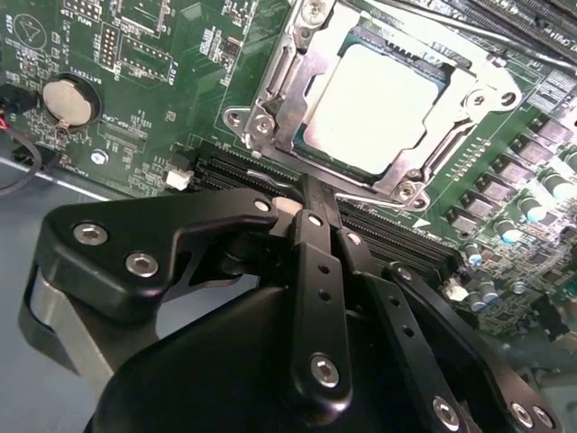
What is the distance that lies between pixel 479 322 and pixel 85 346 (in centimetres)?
22.5

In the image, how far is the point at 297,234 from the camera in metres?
0.10

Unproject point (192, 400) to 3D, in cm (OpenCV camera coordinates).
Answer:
(-1.5, 3.0, 5.7)

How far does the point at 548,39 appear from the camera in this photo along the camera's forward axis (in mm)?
125

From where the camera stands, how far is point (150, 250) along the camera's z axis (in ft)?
0.24

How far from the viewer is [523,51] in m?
0.13

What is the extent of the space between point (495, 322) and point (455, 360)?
0.501 feet

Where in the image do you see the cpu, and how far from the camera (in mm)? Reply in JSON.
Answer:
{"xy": [374, 108], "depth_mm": 138}

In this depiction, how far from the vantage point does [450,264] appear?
184 millimetres

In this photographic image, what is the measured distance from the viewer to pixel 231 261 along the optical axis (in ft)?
0.35

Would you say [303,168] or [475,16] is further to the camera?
[303,168]

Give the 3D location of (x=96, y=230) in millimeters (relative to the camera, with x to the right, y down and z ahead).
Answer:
(-39, 3, 72)

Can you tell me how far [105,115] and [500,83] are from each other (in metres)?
0.16

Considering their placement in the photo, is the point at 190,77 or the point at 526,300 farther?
the point at 526,300

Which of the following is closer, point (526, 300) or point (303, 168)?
point (303, 168)

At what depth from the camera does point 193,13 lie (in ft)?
0.43

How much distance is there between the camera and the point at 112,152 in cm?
16.9

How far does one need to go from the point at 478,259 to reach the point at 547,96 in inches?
3.20
